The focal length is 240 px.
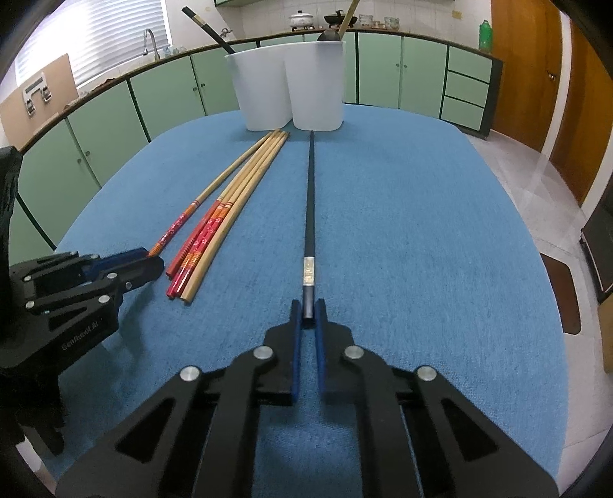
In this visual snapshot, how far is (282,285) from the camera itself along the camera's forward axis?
0.450ft

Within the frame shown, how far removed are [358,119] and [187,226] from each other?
0.894ft

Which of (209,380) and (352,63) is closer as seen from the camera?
(209,380)

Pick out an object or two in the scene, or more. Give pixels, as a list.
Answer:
- window blinds (88,41)

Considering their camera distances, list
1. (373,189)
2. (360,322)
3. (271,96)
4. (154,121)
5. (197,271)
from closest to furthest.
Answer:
1. (360,322)
2. (197,271)
3. (373,189)
4. (271,96)
5. (154,121)

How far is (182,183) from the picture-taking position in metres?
0.226

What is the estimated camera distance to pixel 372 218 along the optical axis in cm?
16.7

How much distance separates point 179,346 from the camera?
11.4cm

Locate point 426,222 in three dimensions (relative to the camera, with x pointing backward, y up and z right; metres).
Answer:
(-0.161, 0.021, 0.090)

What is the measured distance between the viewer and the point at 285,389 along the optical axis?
2.48 inches

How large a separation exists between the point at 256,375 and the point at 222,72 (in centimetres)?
205.2

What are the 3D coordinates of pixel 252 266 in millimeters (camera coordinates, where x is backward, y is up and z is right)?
(-147, -10, -35)

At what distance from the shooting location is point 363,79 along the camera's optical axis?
154.1 centimetres

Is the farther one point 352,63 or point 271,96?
point 352,63

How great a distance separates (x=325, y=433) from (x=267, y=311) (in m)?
0.073

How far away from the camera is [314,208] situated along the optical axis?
0.178 metres

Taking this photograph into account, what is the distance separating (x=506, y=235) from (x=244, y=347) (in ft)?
0.706

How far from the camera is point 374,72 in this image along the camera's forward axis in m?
1.452
